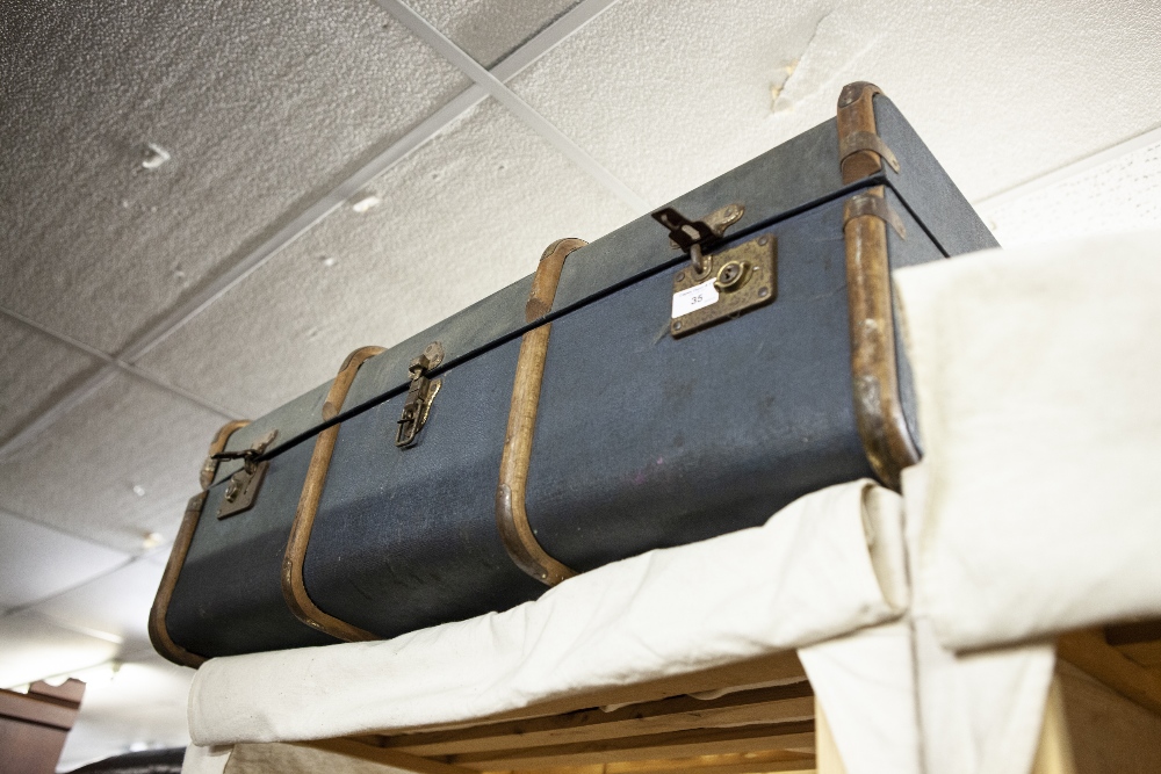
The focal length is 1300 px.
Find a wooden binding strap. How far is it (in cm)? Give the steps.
Position in the image: (873, 298)
Edges: (852, 86), (891, 486)
Apparent span = √((891 − 852)² + (486 − 86)²) = 402 px
Physical span ≈ 31.8 cm
Depth = focal length × physical span / apparent span = 1300 × 31.8 / 402 = 102.8 cm
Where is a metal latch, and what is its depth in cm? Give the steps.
Position in the image: (718, 270)
Edges: (715, 323), (720, 209)
Apparent span = √((720 − 715)² + (323 − 209)²) = 114 px
Physical span ≈ 10.2 cm
Depth = focal length × physical span / apparent span = 1300 × 10.2 / 114 = 116.3 cm
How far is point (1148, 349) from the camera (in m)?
0.878
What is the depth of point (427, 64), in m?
1.632
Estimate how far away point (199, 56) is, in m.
1.641
